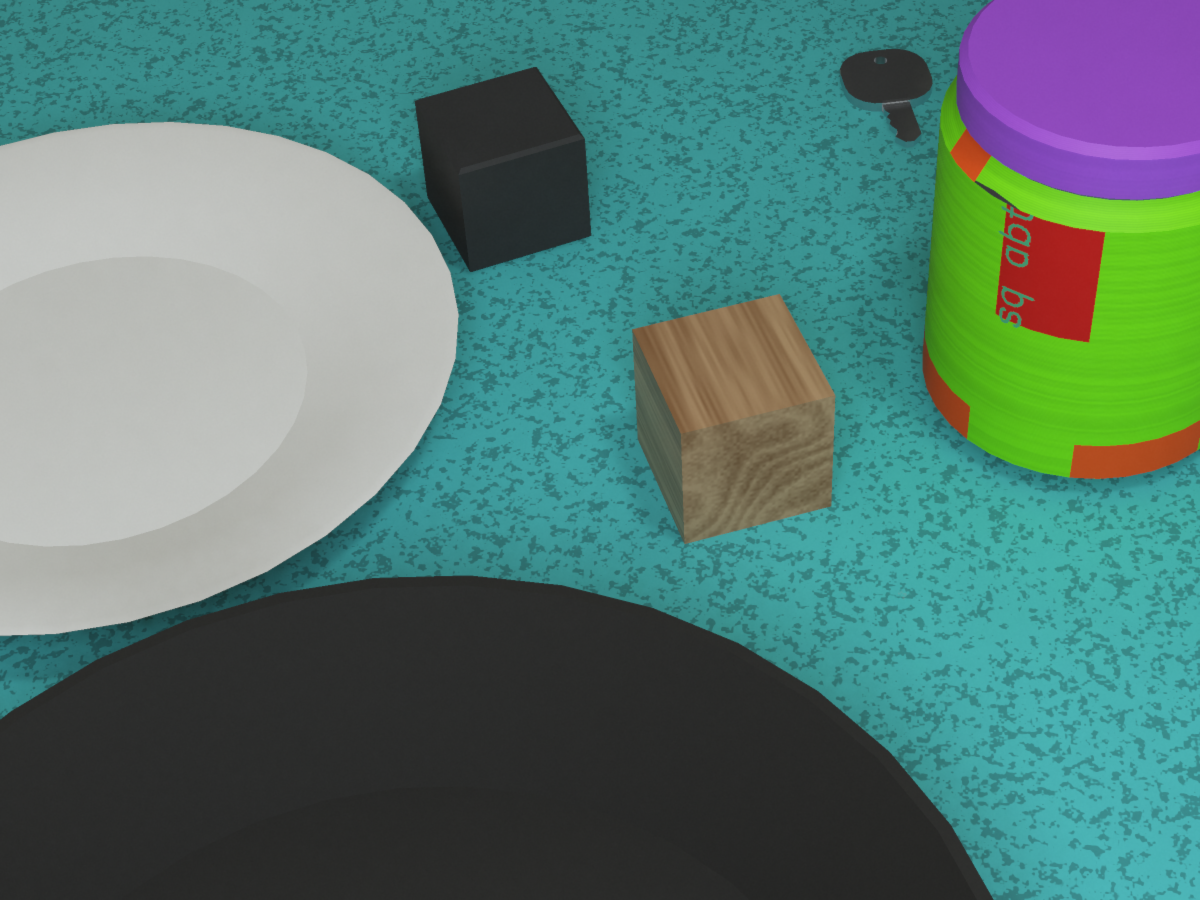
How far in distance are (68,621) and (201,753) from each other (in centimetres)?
5.5

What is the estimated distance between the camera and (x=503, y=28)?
71.3cm

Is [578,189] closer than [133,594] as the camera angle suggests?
No

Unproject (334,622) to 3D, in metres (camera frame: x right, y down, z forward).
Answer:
(-0.058, 0.038, 0.489)

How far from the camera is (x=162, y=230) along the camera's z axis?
0.638 meters

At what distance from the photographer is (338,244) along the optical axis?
2.038 ft

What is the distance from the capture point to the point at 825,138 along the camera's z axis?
665mm

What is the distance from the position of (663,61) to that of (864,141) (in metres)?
0.074

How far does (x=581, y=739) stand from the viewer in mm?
490

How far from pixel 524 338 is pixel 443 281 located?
0.093 ft

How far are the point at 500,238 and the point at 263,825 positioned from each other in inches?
7.80

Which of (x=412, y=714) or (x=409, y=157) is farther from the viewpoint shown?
(x=409, y=157)

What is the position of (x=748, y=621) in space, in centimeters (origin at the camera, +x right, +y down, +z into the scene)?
(3.6, 4.1, 53.5)

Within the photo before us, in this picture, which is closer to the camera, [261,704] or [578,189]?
[261,704]

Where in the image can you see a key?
(889, 88)

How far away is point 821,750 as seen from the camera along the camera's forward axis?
1.506 ft

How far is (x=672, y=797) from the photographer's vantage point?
484mm

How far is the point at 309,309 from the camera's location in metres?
0.613
